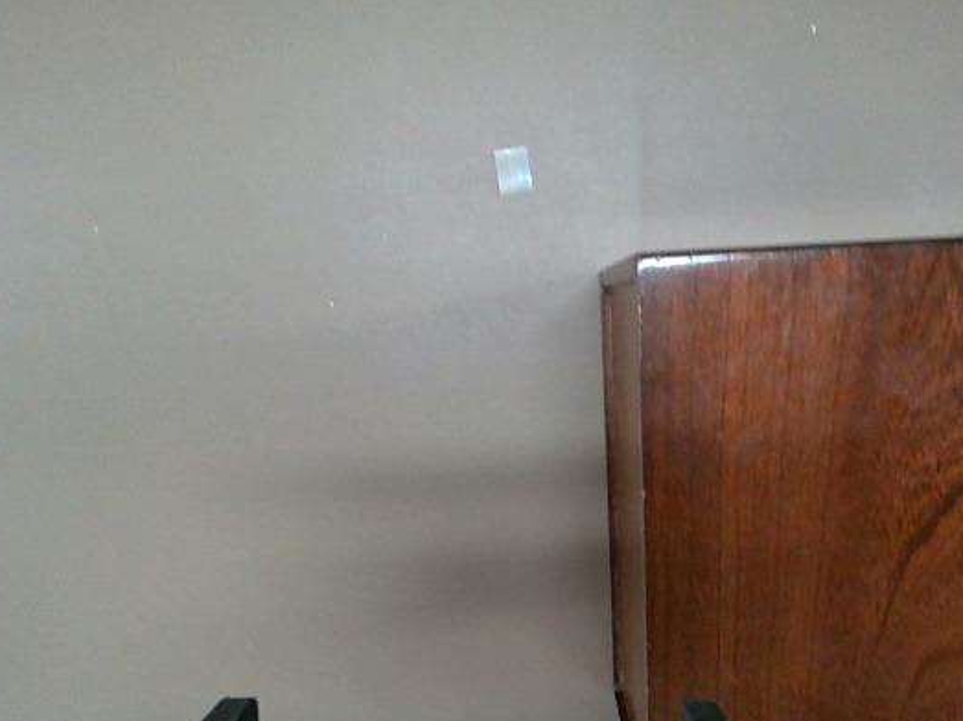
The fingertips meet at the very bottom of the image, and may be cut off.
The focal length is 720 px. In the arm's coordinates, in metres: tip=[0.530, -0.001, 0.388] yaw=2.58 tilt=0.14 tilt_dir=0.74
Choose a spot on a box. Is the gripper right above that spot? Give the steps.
Box: at (860, 550)
Where the gripper would land: (520, 416)
Offset right in the picture: about 0.171 m
Offset up in the picture: about -0.032 m
Picture right, in the arm's axes = (cos(yaw), sin(yaw)) = (cos(2.58), sin(2.58)) = (-0.846, 0.533)
Picture up, in the arm's axes = (-sin(yaw), cos(yaw)) = (-0.533, -0.846)
Move = offset right * picture right + offset up * picture up = 0.171 * (-0.846, 0.533) + (-0.032) * (-0.533, -0.846) = (-0.128, 0.118) m
Goal = tip + move = (0.530, -0.001) + (-0.128, 0.118) = (0.402, 0.117) m
Length of the move = sqrt((-0.128)^2 + 0.118^2) = 0.174 m
Lined up (within 0.02 m)? 0.174 >= 0.02, so no
